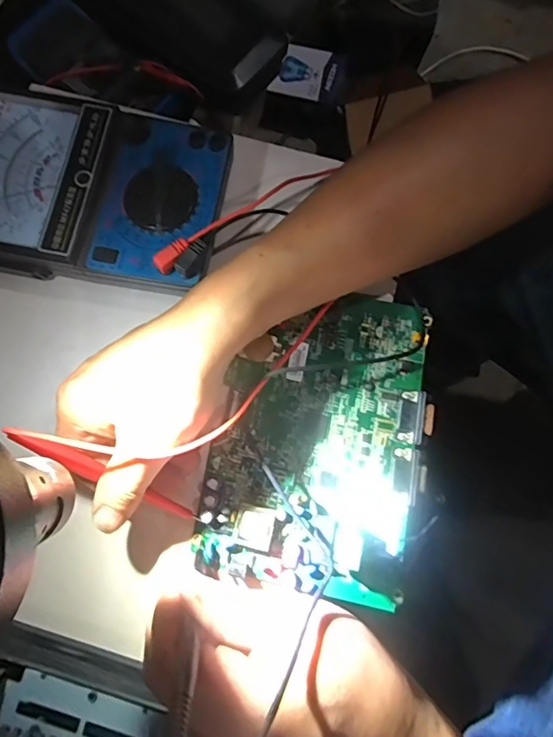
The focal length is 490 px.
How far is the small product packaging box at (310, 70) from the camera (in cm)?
81.1
